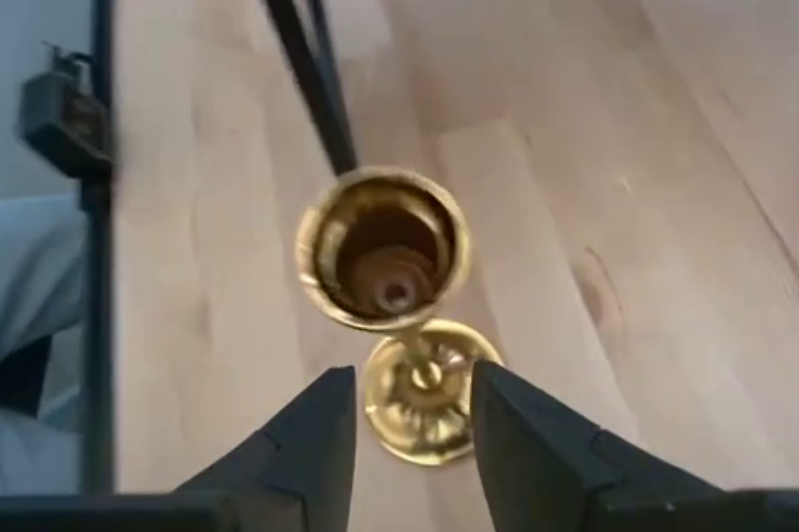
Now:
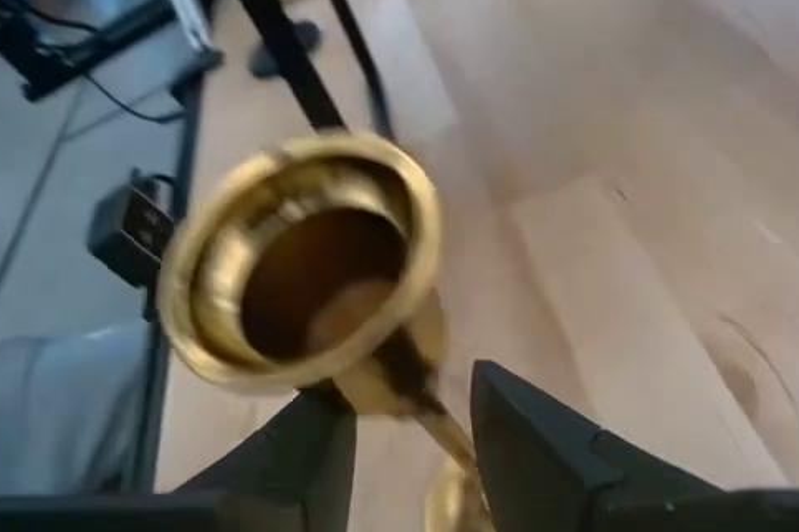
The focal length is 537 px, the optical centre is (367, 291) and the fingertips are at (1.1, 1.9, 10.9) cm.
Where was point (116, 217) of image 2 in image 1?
[52, 109]
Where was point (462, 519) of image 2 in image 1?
[394, 389]
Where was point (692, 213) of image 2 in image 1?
[576, 161]
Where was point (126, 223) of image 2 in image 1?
[64, 117]
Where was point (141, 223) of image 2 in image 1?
[75, 115]
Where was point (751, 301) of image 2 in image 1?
[607, 237]
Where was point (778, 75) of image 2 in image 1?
[653, 50]
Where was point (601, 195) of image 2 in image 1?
[510, 137]
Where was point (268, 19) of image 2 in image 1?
out of view
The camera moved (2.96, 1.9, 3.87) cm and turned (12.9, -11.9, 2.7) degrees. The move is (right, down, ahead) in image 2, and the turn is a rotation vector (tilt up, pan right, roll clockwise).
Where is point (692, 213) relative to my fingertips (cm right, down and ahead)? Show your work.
Same point in image 1: (576, 161)
Lens distortion: small
Corrected for the turn = (576, 161) rotated by (-12.9, 11.9, -2.7) degrees = (704, 264)
Parallax in y = 264 − 213 = 51 px
Pixels from centre = 264 − 291 = -27 px
Depth = (focal length × move down − pixels from centre × move ahead) ÷ parallax = (537 × 1.9 − (-27) × 3.87) ÷ 51 = (1020.3 − (-104.49)) ÷ 51 = 1124.79 ÷ 51 = 22.1 cm
Right of the camera ≈ 13.6 cm
Down from the camera ≈ -3.2 cm
From the fingertips = (right, down, depth) − fingertips = (13.6, -3.2, 22.1) − (1.1, 1.9, 10.9) = (12.5, -5.1, 11.2) cm
Is that point where the fingertips would close? no
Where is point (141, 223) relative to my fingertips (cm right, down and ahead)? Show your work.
Same point in image 1: (75, 115)
Lens distortion: small
Corrected for the turn = (75, 115) rotated by (-12.9, 11.9, -2.7) degrees = (211, 260)
Parallax in x = 211 − 141 = 70 px
Pixels from centre = 211 − 367 = -156 px
Depth = (focal length × move right − pixels from centre × move ahead) ÷ parallax = (537 × 2.96 − (-156) × 3.87) ÷ 70 = (1589.52 − (-603.72)) ÷ 70 = 2193.24 ÷ 70 = 31.3 cm
Right of the camera = (x − centre x) × depth ÷ focal length = (141 − 367) × 31.3 ÷ 537 = -13.2 cm
Down from the camera = (y − centre y) × depth ÷ focal length = (223 − 291) × 31.3 ÷ 537 = -4.0 cm
From the fingertips = (right, down, depth) − fingertips = (-13.2, -4.0, 31.3) − (1.1, 1.9, 10.9) = (-14.3, -5.9, 20.4) cm
Is that point where the fingertips would close? no
